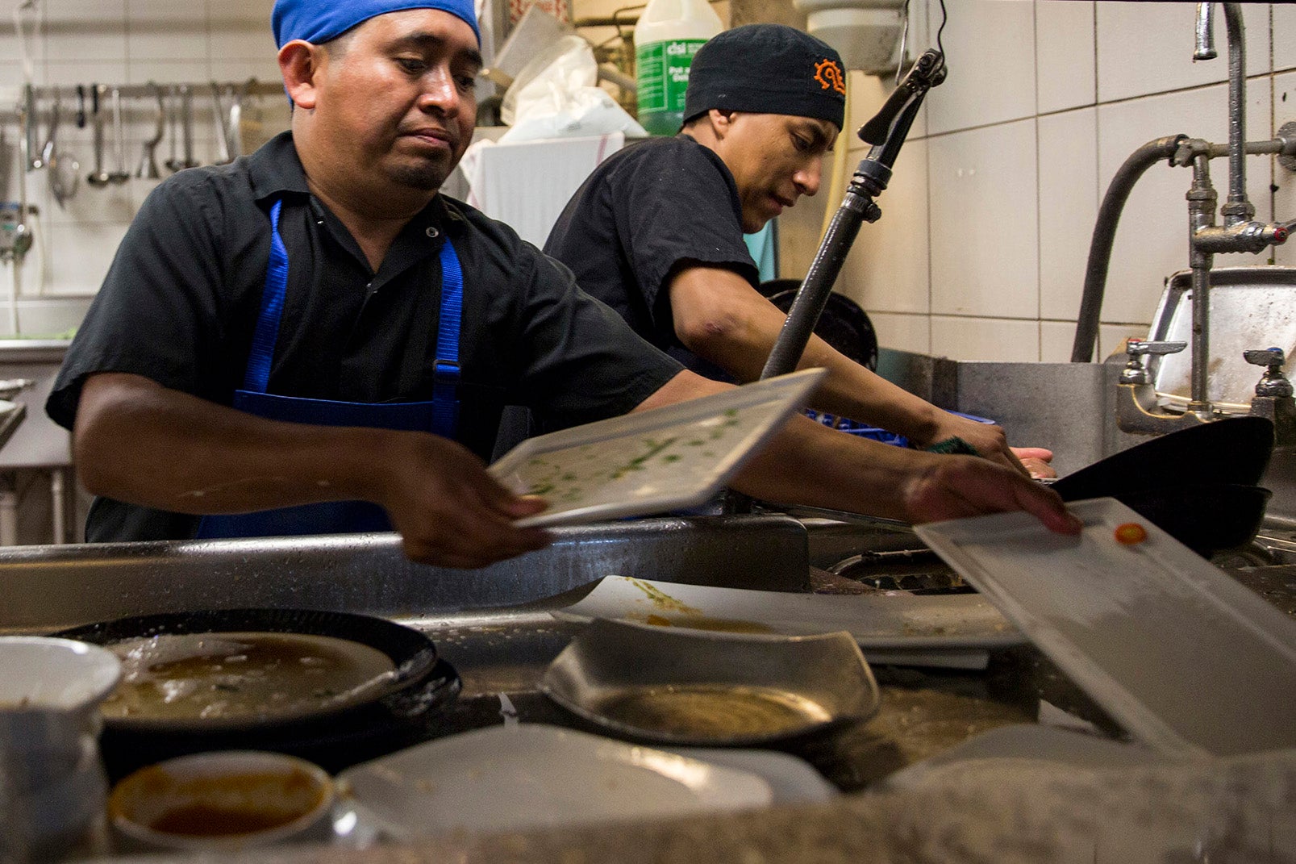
Which is further into the scene, the dirty frying pan at <300, 721> or the metal pipe at <1202, 283>?
The metal pipe
Which is further into the scene, the small bowl with sauce at <712, 684> or the surface at <267, 238>?
The surface at <267, 238>
Which is further into the scene, the plastic bag or the surface at <1058, 274>?
The plastic bag
Which is further into the scene, the surface at <970, 345> or the surface at <1187, 91>?
The surface at <970, 345>
How far is it from the dirty frying pan at <300, 721> over to the surface at <1058, 274>?
1.61 m
What's the spatial distance between the small bowl with sauce at <712, 684> and the plastic bag at <563, 98>?
2.01 m
